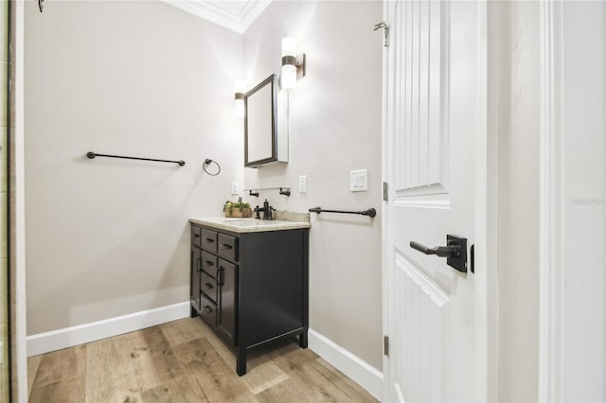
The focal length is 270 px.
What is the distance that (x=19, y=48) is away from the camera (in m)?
0.92

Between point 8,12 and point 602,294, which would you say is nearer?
point 602,294

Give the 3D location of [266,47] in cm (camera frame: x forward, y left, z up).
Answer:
(227, 30, 128)

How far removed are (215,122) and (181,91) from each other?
0.36 metres

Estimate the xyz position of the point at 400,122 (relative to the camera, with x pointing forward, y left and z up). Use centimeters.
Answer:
(101, -36, 29)

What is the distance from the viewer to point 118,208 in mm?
2035

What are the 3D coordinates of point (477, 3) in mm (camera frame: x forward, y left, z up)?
(534, -342, 388)

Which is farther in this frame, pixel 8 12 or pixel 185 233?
pixel 185 233

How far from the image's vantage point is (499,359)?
495 millimetres

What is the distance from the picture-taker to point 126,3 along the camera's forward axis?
2059 mm

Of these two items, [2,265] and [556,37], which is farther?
[2,265]

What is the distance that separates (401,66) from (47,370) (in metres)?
2.43

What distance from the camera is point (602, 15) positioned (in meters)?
0.39

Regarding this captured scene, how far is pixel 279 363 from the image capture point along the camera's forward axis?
1.64 m

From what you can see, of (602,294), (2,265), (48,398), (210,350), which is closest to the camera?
(602,294)

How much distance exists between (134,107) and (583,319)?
255 centimetres

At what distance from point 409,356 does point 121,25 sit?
2762 millimetres

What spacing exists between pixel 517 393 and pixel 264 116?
2074mm

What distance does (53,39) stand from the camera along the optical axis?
1819 millimetres

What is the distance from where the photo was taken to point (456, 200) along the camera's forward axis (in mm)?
604

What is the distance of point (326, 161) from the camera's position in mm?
1716

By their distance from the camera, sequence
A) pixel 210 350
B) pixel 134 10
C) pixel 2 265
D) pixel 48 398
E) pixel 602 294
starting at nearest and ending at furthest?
pixel 602 294 → pixel 2 265 → pixel 48 398 → pixel 210 350 → pixel 134 10

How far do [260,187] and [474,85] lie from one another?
196 centimetres
